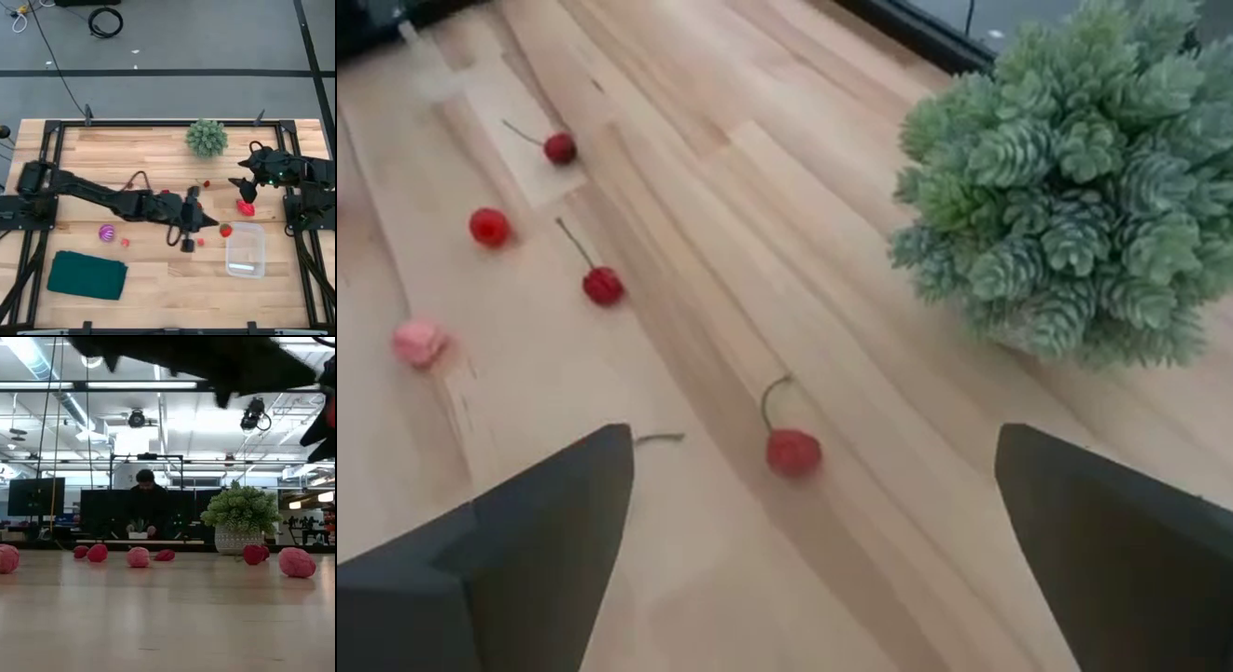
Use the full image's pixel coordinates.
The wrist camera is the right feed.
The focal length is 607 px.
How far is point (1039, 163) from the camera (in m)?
0.20
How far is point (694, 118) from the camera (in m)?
0.43
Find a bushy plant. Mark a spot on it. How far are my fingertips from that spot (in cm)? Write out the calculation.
Where the fingertips would meet: at (826, 443), depth ≈ 10.9 cm
Bushy plant: at (1101, 178), depth ≈ 19.8 cm
Ahead = object depth − fingertip depth = 19.8 − 10.9 = 8.9 cm
Right of the fingertips ≈ 9.9 cm
Down from the fingertips ≈ -7.2 cm
Straight-line distance = √(ahead² + right² + down²) = √(8.9² + 9.9² + (-7.2)²) = 15.1 cm
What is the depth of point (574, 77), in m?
0.48
